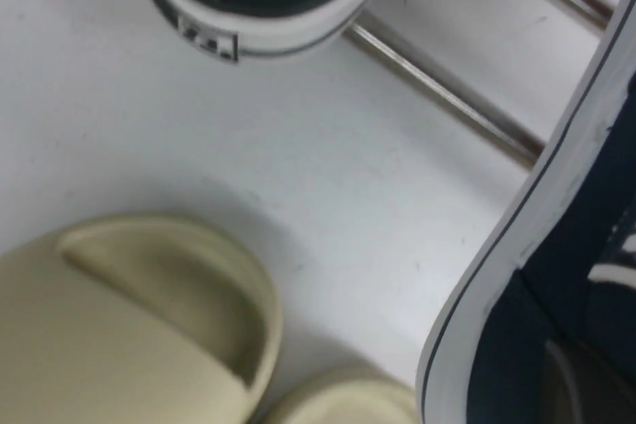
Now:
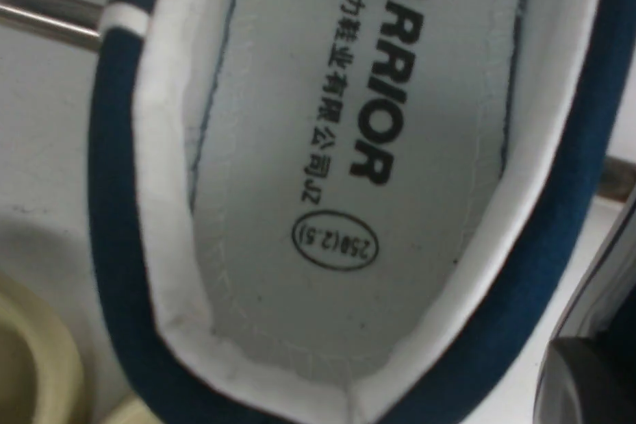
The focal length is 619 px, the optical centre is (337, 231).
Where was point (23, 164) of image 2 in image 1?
[268, 162]
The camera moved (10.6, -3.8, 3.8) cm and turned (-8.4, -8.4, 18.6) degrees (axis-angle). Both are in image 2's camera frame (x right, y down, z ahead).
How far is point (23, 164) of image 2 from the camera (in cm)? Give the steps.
Match in image 1: (268, 162)
Lens distortion: small
Without the rotation = (268, 162) rotated by (8.4, 8.4, -18.6) degrees = (323, 82)
Disparity in x = 323 - 23 = 300 px
Pixels from centre = 323 - 337 = -14 px
Depth = (focal length × move right - pixels from centre × move ahead) / disparity = (619 × 10.6 - (-14) × 3.8) / 300 = (6561.4 - (-53.2)) / 300 = 6614.6 / 300 = 22.0 cm
